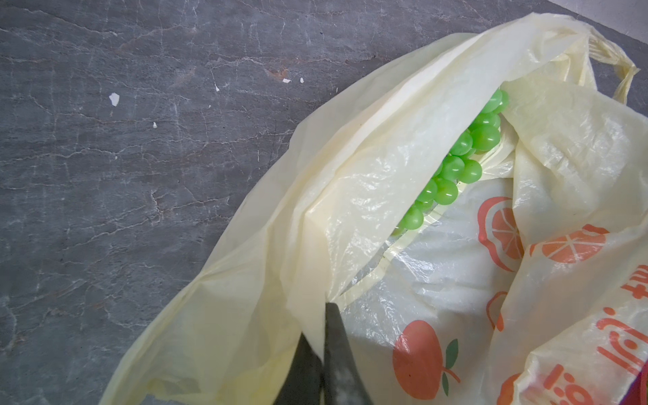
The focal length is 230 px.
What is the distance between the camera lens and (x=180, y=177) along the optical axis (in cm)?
16.4

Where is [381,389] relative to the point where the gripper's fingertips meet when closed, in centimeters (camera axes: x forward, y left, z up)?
(5.6, -3.9, -7.1)

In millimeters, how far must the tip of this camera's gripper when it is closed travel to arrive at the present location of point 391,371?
99

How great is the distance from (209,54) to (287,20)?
0.084 metres

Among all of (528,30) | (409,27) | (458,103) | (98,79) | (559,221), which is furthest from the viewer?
(409,27)

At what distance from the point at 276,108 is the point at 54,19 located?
0.587 feet

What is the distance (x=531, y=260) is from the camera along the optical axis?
0.591 ft

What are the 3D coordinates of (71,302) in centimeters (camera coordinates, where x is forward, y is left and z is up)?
(13.3, 14.7, -6.0)

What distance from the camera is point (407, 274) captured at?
0.179 meters

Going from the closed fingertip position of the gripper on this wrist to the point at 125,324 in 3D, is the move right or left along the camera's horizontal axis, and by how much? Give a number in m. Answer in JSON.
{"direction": "left", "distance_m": 0.117}

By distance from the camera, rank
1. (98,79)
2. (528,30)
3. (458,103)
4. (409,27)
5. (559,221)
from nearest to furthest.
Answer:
1. (458,103)
2. (528,30)
3. (98,79)
4. (559,221)
5. (409,27)

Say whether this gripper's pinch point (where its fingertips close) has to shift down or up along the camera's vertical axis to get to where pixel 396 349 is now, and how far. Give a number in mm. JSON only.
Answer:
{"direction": "down", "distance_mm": 52}

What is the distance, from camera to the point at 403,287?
0.576ft

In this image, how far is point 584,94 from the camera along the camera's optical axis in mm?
173

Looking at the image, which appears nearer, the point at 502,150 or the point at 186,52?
the point at 186,52

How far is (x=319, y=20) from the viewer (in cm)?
23.3

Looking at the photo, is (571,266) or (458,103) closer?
(458,103)

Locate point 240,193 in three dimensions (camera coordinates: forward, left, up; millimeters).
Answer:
(170, 62, 0)

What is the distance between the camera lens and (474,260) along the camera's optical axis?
19.5 centimetres

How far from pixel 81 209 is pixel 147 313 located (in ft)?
0.251

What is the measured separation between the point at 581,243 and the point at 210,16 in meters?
0.343

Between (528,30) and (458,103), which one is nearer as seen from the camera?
(458,103)

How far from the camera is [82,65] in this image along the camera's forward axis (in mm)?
170

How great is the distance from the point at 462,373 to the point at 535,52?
219mm

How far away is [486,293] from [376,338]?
4.19 inches

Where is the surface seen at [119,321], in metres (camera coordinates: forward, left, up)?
(0.135, 0.121, -0.071)

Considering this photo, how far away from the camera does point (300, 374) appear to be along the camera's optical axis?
64 mm
